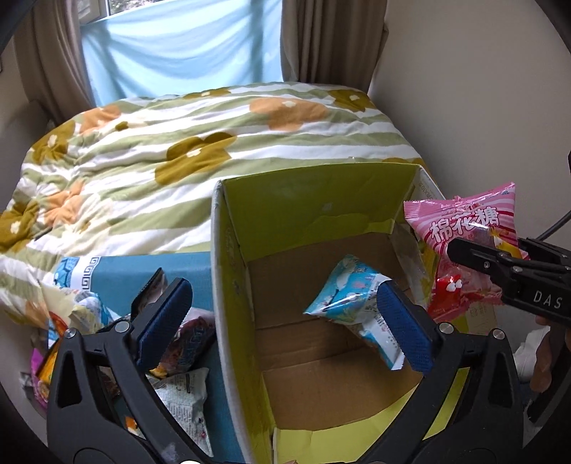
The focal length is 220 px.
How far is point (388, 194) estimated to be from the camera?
0.27 metres

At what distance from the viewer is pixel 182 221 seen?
52.3 centimetres

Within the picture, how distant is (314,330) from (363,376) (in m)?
0.10

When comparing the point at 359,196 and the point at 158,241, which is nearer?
the point at 359,196

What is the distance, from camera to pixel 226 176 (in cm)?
60.0

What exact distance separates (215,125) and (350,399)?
2.803ft

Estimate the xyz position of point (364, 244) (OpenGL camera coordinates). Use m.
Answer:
(0.119, -0.038, -0.313)

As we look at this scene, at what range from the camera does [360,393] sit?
0.685ft

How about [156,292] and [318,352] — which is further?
[318,352]

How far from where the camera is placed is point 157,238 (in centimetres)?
49.2

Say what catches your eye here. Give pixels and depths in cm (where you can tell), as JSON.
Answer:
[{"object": "open green cardboard box", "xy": [303, 203], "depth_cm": 24.8}, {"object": "blue tray", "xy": [143, 271], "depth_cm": 28.1}, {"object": "blue-and-white snack packet", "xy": [346, 300]}, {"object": "flowered quilt", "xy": [178, 143], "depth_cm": 68.9}]

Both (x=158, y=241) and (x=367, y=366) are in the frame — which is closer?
(x=367, y=366)

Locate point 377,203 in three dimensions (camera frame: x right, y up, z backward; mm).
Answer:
(122, 21, -275)

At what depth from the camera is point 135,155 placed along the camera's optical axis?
0.66 meters

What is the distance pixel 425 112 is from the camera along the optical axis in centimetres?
72.3

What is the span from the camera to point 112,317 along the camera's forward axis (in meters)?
0.23

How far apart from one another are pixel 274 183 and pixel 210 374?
0.796 feet

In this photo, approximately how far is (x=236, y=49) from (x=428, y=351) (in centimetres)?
136.3
